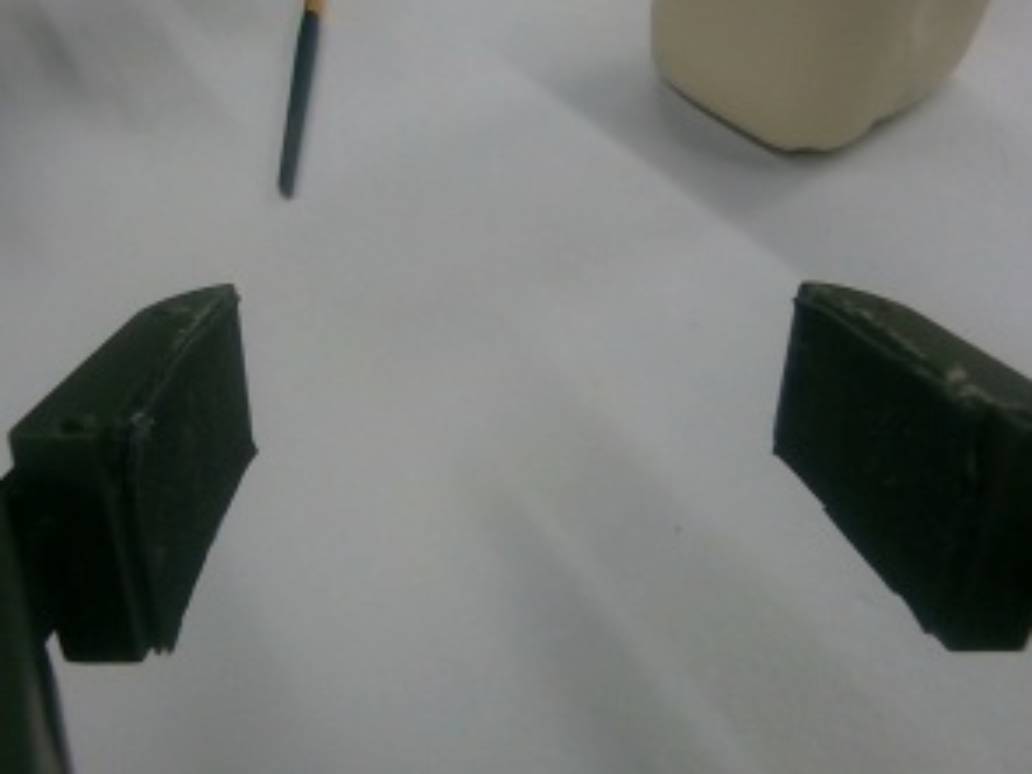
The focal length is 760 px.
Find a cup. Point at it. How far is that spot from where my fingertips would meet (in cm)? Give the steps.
Where the fingertips would meet: pixel (520, 397), depth ≈ 11.2 cm
Cup: pixel (823, 29), depth ≈ 20.2 cm
Ahead = object depth − fingertip depth = 20.2 − 11.2 = 9.0 cm
Right of the fingertips ≈ 8.8 cm
Down from the fingertips ≈ -9.3 cm
Distance = √(ahead² + right² + down²) = √(9.0² + 8.8² + (-9.3)²) = 15.7 cm
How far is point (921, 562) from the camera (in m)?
0.08
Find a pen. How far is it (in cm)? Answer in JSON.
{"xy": [302, 82], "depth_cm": 30.0}
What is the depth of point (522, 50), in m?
0.30
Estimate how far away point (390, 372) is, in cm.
21.5
